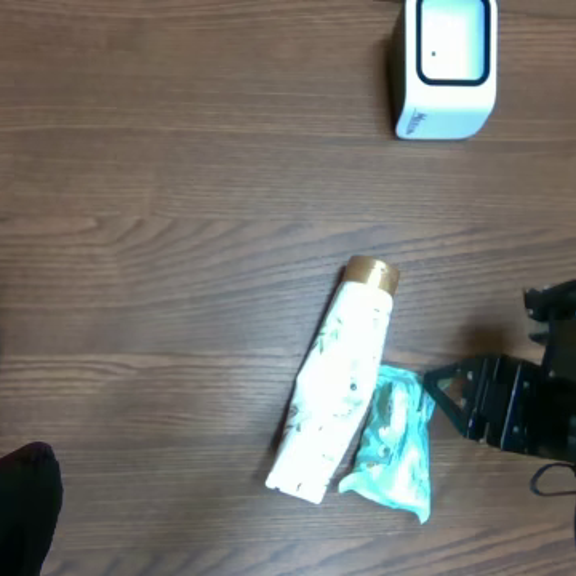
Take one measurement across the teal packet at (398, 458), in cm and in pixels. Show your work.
Actual size ≈ 10.6 cm
Edge pixels: (382, 505), (423, 387)
Size in the image = √((423 - 382)² + (505 - 387)²) = 125 px
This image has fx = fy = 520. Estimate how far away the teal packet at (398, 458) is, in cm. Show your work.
Distance = focal length × actual size / size in the image = 520 × 10.6 / 125 = 44.1 cm
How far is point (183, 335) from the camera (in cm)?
46.0
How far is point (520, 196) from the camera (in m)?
0.539
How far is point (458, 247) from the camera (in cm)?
51.6
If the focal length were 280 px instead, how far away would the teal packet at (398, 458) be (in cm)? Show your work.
Distance = focal length × actual size / size in the image = 280 × 10.6 / 125 = 23.7 cm
